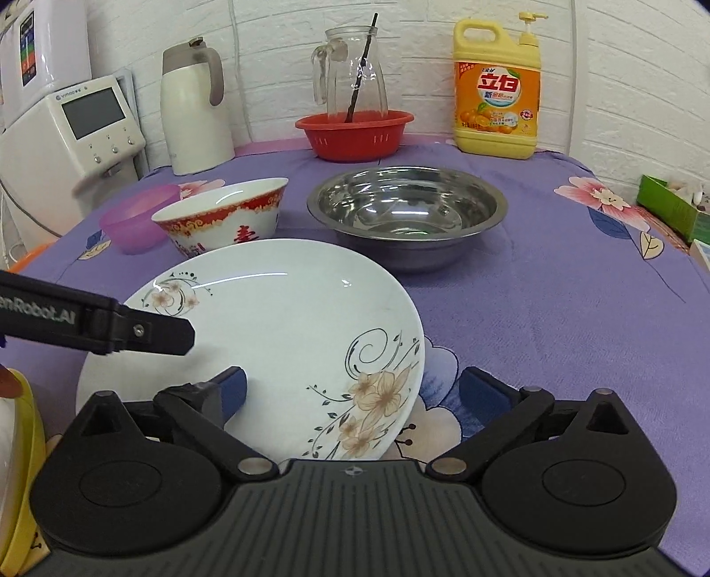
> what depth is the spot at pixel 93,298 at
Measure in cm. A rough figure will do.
9 cm
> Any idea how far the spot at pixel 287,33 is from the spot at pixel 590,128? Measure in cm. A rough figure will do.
64 cm
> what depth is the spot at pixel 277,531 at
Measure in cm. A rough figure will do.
4 cm
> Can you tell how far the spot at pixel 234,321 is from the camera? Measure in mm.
192 mm
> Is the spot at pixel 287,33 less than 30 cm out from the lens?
no
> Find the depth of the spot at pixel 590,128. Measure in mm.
497 mm
